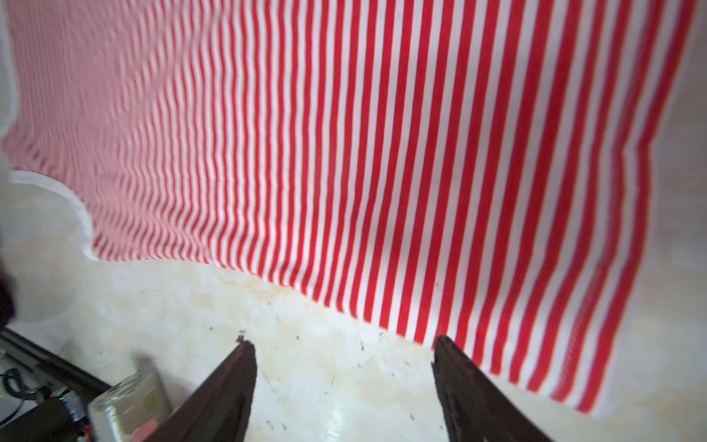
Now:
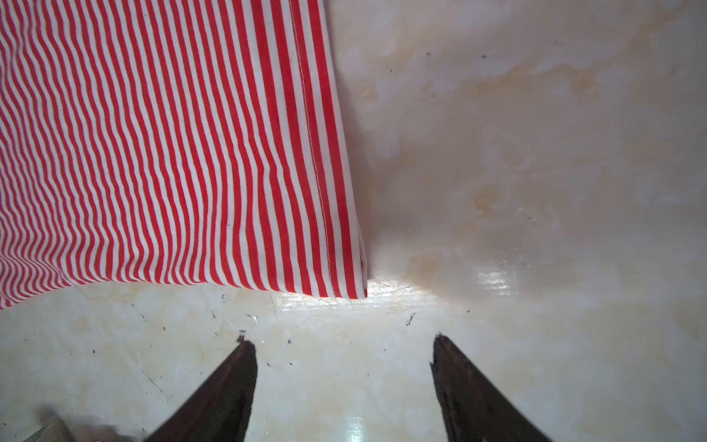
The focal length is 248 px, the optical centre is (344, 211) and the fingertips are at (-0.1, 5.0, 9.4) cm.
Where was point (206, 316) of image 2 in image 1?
[353, 345]
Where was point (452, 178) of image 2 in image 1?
out of view
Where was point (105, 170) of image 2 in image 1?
[284, 166]
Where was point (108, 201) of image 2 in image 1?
[278, 198]
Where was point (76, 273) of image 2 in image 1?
[222, 257]
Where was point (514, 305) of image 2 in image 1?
out of view
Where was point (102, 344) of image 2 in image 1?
[223, 325]
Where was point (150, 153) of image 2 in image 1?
[347, 166]
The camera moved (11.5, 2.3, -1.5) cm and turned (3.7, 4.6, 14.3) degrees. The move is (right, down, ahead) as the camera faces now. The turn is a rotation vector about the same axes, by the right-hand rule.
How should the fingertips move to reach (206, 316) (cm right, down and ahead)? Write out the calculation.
In image 1: (353, 345)
Lens distortion: small
Without the rotation = (353, 345) rotated by (-3.7, -4.6, -14.3) degrees = (369, 361)
Shift in x = 369 - 206 = 163 px
Pixels from centre = 369 - 344 = 25 px
Depth = (focal length * move right - pixels from centre * move ahead) / shift = (248 * 11.5 - 25 * (-1.5)) / 163 = (2852 - (-37.5)) / 163 = 2889.5 / 163 = 17.7 cm
Right of the camera ~ -9.9 cm
Down from the camera ~ 7.1 cm
From the fingertips = (right, down, depth) - fingertips = (-9.9, 7.1, 17.7) - (-0.1, 5.0, 9.4) = (-9.8, 2.1, 8.3) cm
Is that point where the fingertips would close? no
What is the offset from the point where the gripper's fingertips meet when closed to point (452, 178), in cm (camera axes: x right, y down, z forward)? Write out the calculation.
In image 1: out of view, so can't triangulate
Depth by eye ~ 12.5 cm
Right of the camera ~ 5.4 cm
Down from the camera ~ -1.5 cm
From the fingertips = (right, down, depth) - fingertips = (5.4, -1.5, 12.5) - (-0.1, 5.0, 9.4) = (5.5, -6.5, 3.1) cm
Is that point where the fingertips would close? no
